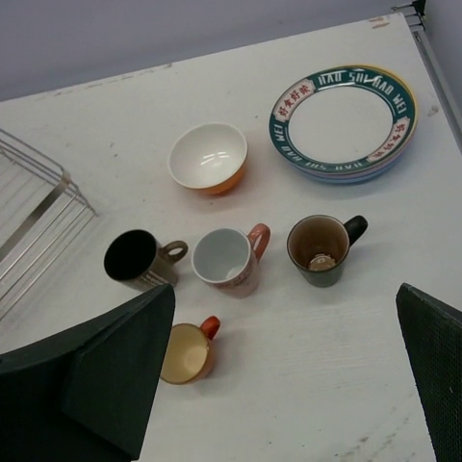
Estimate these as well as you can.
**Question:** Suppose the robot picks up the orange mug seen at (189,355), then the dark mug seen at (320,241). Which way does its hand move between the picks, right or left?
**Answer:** right

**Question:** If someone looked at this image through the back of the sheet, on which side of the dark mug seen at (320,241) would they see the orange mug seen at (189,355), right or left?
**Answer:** right

